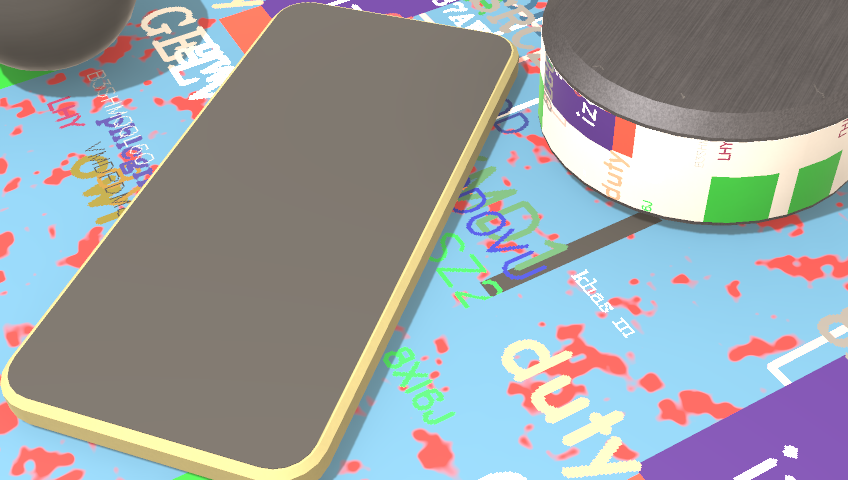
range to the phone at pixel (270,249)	26.0 centimetres
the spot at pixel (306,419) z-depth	22.6 centimetres
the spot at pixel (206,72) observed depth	32.3 centimetres
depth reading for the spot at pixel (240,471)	21.9 centimetres
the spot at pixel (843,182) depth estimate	27.2 centimetres
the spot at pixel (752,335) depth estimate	24.7 centimetres
